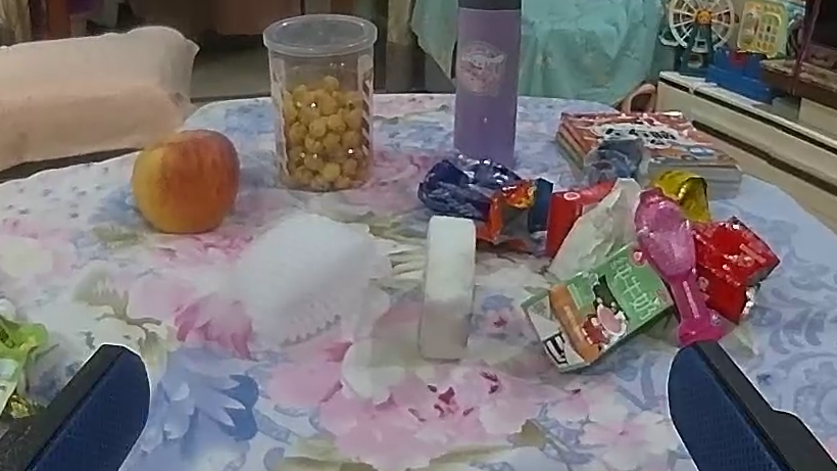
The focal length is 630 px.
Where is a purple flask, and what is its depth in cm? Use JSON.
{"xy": [487, 68], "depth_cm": 57.3}
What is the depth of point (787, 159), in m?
1.489
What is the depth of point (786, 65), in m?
1.541
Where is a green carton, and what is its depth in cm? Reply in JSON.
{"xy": [594, 319], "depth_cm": 32.4}
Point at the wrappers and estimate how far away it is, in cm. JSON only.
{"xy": [518, 206], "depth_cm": 43.6}
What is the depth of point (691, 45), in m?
1.944
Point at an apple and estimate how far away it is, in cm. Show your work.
Location: (186, 181)
Opposite edges: (185, 130), (185, 234)
Span in the image = 234 - 130 = 104 px
Real span ≈ 8.2 cm
Depth = focal length × real span / span in the image = 630 × 8.2 / 104 = 49.7 cm
